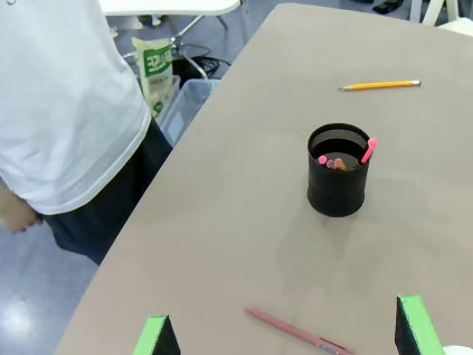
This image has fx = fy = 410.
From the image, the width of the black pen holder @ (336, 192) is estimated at 7.3 cm.
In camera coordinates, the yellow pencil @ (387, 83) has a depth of 71.3 cm.
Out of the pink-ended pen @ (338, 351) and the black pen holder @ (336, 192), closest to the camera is the pink-ended pen.
